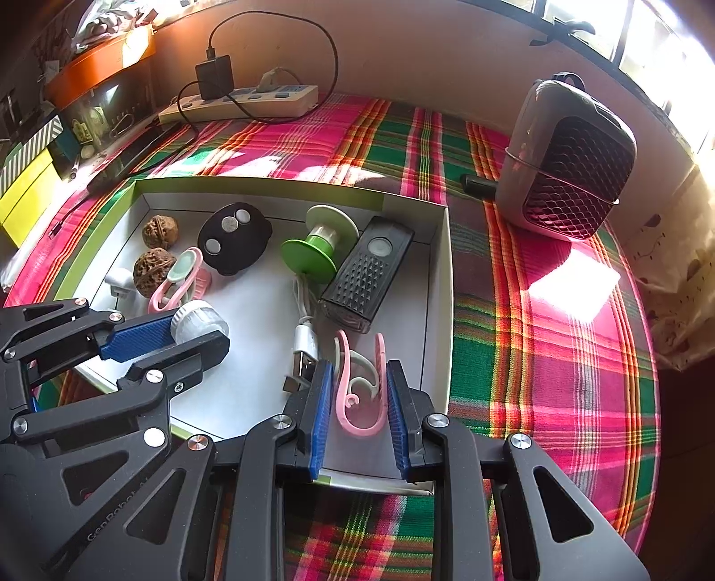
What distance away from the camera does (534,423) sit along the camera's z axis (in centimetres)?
12.0

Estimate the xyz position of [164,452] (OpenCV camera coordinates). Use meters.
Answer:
(-0.055, 0.043, 0.055)

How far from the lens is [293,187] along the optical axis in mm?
155

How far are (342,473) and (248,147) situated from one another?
0.29m

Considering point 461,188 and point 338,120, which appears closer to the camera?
point 461,188

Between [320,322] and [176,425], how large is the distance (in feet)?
0.32

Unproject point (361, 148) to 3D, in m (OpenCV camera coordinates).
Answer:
(0.006, -0.151, 0.245)

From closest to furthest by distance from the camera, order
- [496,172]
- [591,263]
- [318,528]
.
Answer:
[318,528] → [591,263] → [496,172]

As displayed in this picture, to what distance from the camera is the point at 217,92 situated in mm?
273

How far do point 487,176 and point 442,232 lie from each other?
0.16 metres

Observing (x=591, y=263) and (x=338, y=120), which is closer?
(x=591, y=263)

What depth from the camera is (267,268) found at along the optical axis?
15.9 centimetres

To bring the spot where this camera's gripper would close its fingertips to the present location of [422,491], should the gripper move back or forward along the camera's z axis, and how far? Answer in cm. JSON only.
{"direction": "back", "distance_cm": 5.1}

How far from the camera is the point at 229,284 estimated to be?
0.15 metres

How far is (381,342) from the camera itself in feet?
0.42

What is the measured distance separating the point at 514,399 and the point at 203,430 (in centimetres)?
16.7

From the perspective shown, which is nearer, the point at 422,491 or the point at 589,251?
the point at 422,491

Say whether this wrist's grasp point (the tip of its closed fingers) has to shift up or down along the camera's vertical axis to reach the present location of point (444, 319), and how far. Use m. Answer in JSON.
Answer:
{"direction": "up", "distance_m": 0.028}

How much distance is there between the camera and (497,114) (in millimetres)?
302

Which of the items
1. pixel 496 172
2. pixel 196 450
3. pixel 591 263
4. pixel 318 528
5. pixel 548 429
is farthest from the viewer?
pixel 496 172

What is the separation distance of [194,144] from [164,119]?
0.14 m

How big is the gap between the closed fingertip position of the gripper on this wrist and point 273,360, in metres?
0.04

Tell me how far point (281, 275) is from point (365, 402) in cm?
8.7

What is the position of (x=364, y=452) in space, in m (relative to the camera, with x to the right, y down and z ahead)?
(0.004, 0.070, 0.113)

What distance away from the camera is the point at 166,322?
0.370 feet

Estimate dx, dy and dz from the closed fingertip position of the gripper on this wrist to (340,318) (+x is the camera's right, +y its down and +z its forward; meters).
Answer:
(-0.008, -0.028, 0.003)

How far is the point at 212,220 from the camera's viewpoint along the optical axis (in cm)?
14.5
